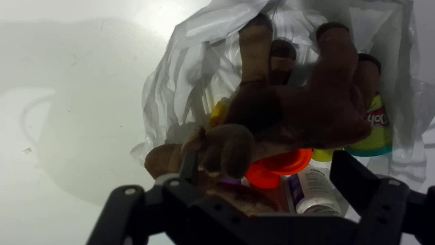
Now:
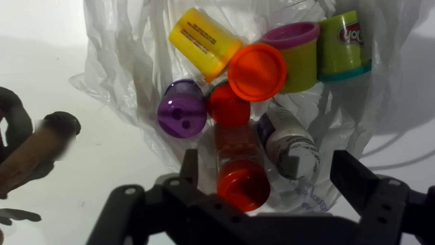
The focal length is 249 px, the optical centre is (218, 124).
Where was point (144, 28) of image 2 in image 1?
[187, 116]
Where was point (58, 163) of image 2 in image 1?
hidden
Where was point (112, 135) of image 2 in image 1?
hidden
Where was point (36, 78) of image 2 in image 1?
[104, 142]
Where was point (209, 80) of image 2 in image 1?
hidden
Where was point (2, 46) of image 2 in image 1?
[79, 121]
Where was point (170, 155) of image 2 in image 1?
hidden
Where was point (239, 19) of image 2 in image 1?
hidden
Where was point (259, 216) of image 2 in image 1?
on the gripper
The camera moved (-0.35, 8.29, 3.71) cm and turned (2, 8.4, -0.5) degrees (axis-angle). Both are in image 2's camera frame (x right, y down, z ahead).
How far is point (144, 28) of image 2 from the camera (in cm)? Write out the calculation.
Same point in image 1: (187, 116)
Lens distortion: small
Corrected for the turn = (187, 116) rotated by (-2, -8.4, 0.5) degrees = (149, 124)
Parallax in y = 124 - 28 = 96 px
Pixels from centre = 124 - 124 = 0 px
Depth = (focal length · move down - pixels from centre · move ahead) / parallax = (249 · 8.29 - 0 · 3.71) / 96 = (2064.21 - 0) / 96 = 2064.21 / 96 = 21.5 cm
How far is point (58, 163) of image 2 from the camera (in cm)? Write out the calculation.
Same point in image 1: hidden, so can't triangulate
Estimated depth ≈ 30.7 cm
